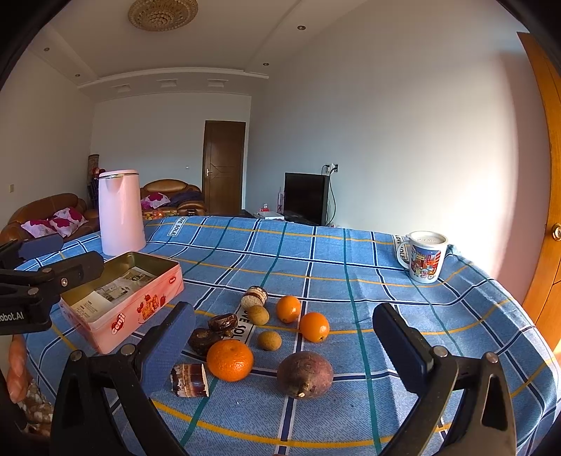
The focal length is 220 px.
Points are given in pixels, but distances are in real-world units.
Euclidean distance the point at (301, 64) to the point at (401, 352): 3.00 metres.
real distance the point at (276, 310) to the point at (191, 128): 4.48 metres.
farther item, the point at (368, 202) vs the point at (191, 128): The point at (191, 128).
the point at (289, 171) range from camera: 2.60 metres.
